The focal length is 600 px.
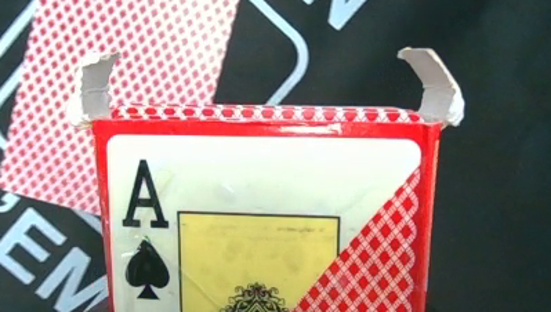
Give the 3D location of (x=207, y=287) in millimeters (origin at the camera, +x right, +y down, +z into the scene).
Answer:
(-13, 25, 111)

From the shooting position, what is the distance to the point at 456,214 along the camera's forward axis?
210mm

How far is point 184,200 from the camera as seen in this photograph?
11.1cm

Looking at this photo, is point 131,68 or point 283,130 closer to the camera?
point 283,130

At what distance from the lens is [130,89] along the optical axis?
0.665 feet

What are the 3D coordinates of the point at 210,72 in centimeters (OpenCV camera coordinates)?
(-2.2, -2.7, 20.4)

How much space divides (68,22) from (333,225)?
0.134 metres

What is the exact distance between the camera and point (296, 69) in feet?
0.674

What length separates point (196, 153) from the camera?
0.364ft

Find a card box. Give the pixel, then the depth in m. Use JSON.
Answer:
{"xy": [274, 305], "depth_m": 0.110}

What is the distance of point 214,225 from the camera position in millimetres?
111

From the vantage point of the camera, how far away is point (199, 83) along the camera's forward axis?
20.4cm

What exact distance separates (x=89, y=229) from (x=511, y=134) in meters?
0.149

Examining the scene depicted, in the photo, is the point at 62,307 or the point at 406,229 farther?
the point at 62,307

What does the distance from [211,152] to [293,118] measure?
0.016 metres

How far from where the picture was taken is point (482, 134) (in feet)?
0.687

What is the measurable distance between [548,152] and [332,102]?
7.9cm
